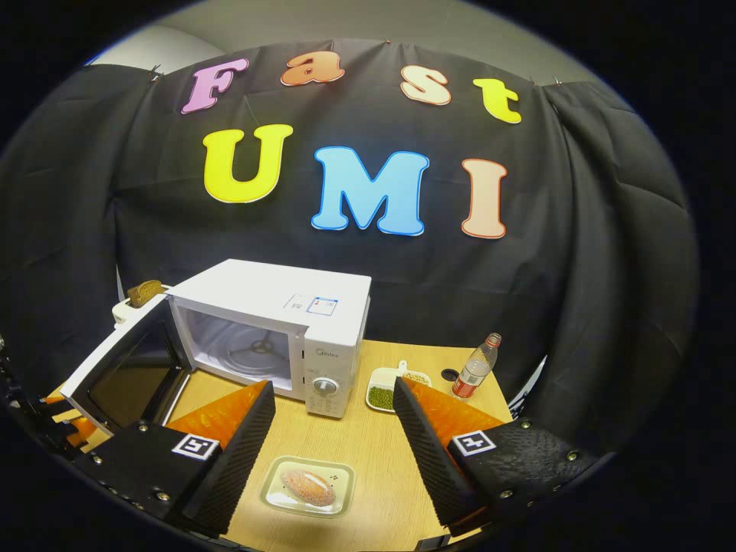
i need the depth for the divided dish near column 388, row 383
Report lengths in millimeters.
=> 495
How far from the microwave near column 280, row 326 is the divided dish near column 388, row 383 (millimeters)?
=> 300
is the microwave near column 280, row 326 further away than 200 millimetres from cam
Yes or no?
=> yes
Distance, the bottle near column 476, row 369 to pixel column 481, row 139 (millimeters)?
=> 691
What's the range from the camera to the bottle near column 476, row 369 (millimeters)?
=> 429
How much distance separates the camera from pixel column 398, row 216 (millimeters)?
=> 633
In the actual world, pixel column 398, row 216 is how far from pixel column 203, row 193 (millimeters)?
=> 580
